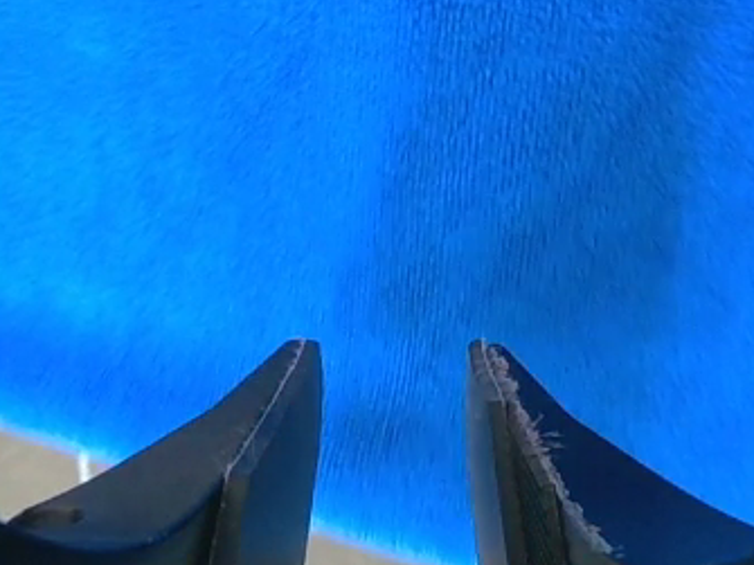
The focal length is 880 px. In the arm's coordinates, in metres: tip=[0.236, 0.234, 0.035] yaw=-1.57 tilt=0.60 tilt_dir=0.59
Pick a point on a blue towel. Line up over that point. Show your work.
Blue towel: at (665, 57)
Where the gripper would land: (415, 340)
Offset right in the image ≈ 0.038 m
Offset up in the image ≈ 0.053 m
Image right, in the arm's axes = (cos(yaw), sin(yaw)) = (cos(-1.57), sin(-1.57)) = (0.001, -1.000)
Image up, in the arm's axes = (-sin(yaw), cos(yaw)) = (1.000, 0.001)
Move = offset right * image right + offset up * image up = 0.038 * (0.001, -1.000) + 0.053 * (1.000, 0.001) = (0.053, -0.038) m
Goal = tip + move = (0.236, 0.234) + (0.053, -0.038) = (0.289, 0.196) m
Distance to move = sqrt(0.053^2 + (-0.038)^2) = 0.065 m
Lined up to begin with (within 0.02 m)? 0.065 >= 0.02, so no
